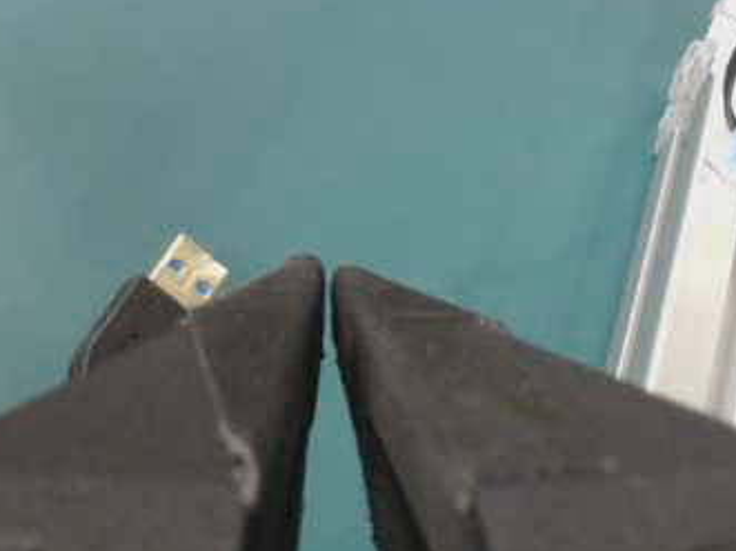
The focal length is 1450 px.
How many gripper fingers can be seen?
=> Two
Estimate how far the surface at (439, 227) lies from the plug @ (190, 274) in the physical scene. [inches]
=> ~2.1 inches
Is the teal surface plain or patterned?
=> Plain, with no obvious pattern
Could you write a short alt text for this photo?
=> Two dark gripper fingers point over a teal surface, with a USB connector on the left and a pale, silvery object on the right.
